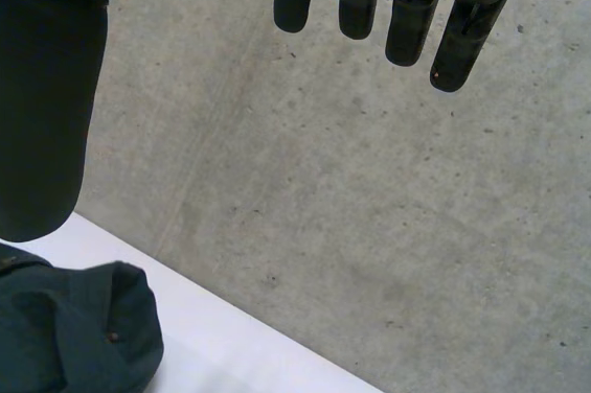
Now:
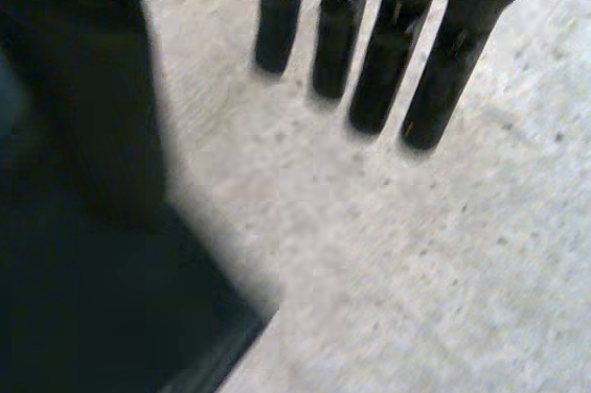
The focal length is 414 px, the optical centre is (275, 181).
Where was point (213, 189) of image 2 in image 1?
[255, 159]
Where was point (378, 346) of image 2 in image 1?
[410, 237]
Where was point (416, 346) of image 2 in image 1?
[439, 229]
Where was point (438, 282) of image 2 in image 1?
[445, 177]
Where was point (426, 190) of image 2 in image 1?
[417, 109]
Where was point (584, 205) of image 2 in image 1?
[552, 80]
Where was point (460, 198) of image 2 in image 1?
[447, 106]
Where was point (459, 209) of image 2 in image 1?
[448, 115]
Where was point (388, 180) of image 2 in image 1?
[385, 111]
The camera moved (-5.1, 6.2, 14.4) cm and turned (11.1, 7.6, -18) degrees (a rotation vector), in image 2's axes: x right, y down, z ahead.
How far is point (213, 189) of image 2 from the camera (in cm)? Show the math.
In image 1: (255, 159)
Lens distortion: small
Corrected for the turn = (255, 159) rotated by (-11.1, -7.6, 18) degrees = (195, 225)
Parallax in y = 225 - 189 = 36 px
Pixels from centre = 225 - 181 = 44 px
Depth = (focal length * move down - pixels from centre * move ahead) / parallax = (414 * 6.2 - 44 * 14.4) / 36 = (2566.8 - 633.6) / 36 = 1933.2 / 36 = 53.7 cm
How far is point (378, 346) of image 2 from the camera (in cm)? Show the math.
In image 1: (410, 237)
Lens distortion: small
Corrected for the turn = (410, 237) rotated by (-11.1, -7.6, 18) degrees = (321, 350)
Parallax in x = 321 - 378 = -57 px
Pixels from centre = 321 - 275 = 46 px
Depth = (focal length * move right - pixels from centre * move ahead) / parallax = (414 * (-5.1) - 46 * 14.4) / (-57) = (-2111.4 - 662.4) / (-57) = -2773.8 / (-57) = 48.7 cm
